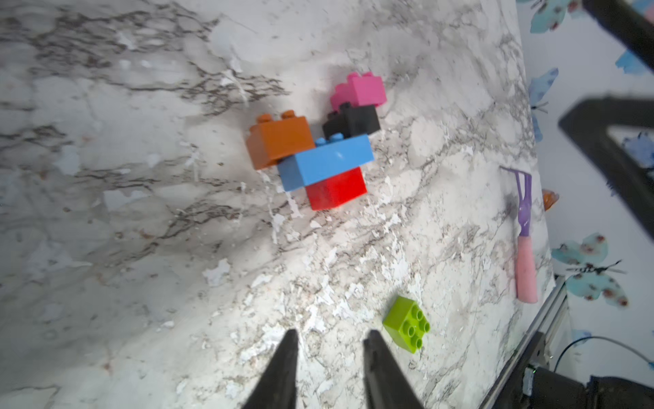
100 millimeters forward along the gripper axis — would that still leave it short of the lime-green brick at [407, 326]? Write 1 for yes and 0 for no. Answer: 0
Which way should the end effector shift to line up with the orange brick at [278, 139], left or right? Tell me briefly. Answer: My answer: left.
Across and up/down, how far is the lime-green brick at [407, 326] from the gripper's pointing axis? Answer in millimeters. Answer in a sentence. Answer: You'd move 68 millimeters to the right and 88 millimeters down.
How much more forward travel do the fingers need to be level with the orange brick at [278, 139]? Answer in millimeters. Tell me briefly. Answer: 73 millimeters or so.
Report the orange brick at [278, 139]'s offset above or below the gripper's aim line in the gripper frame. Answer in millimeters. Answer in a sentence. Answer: The orange brick at [278, 139] is 61 millimeters up.
